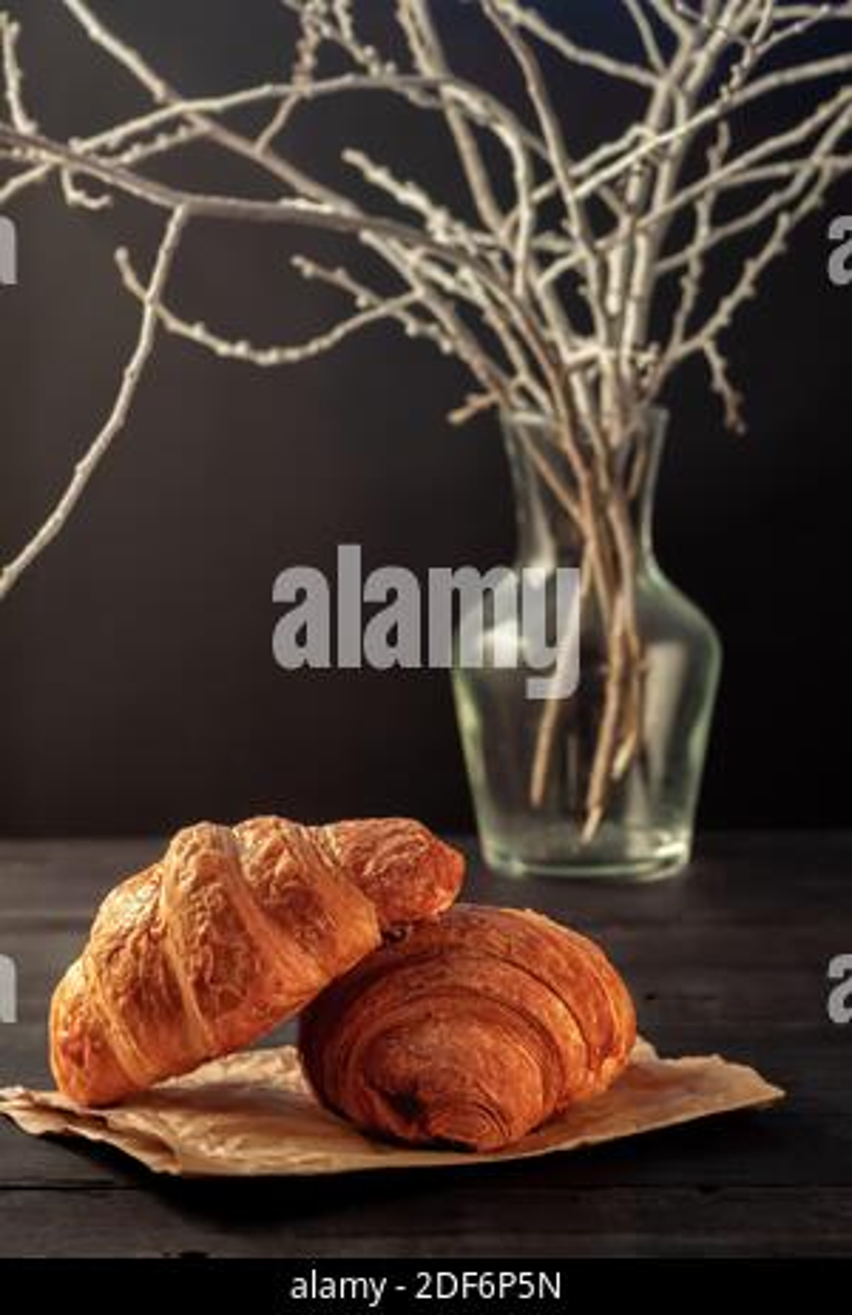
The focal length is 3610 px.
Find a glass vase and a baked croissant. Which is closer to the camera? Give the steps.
Glass vase: at (569, 731), depth ≈ 152.4 cm
Baked croissant: at (234, 941), depth ≈ 111.1 cm
Compare the depths: 111.1 < 152.4
Closer: baked croissant
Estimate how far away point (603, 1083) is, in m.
1.142
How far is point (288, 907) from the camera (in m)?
1.114
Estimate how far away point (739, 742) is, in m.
1.778
